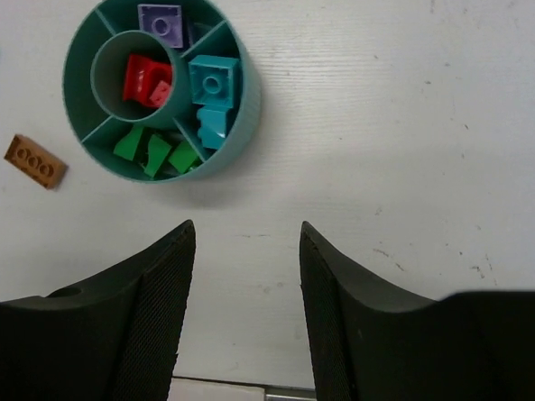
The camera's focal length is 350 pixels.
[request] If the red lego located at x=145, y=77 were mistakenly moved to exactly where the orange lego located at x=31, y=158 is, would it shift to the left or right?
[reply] Left
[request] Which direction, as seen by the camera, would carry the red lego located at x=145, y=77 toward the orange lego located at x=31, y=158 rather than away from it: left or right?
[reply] Left
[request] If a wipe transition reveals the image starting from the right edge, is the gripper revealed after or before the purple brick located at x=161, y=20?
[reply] Before
